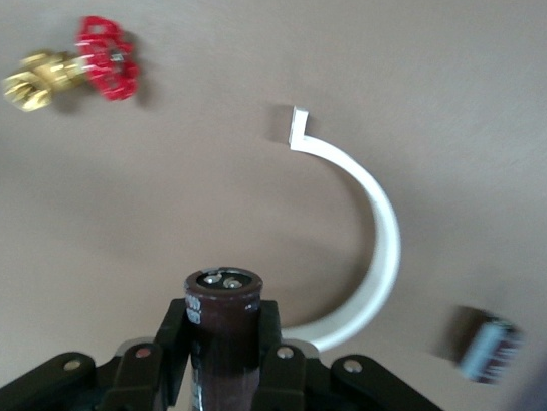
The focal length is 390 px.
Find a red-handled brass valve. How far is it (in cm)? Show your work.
Location: (105, 62)
Opposite edges: (20, 68), (130, 54)
Apparent size = sqrt((130 - 20)^2 + (68 - 54)^2) = 111 px
Physical size: about 6.9 cm
Depth = focal length * physical size / apparent size = 390 * 6.9 / 111 = 24.2 cm
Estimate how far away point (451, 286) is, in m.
0.300
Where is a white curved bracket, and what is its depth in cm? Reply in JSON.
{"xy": [330, 330], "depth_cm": 29.0}
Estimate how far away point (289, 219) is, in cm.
29.0
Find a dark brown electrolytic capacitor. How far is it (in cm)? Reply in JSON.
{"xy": [222, 295], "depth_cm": 13.5}
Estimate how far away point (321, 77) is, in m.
0.264
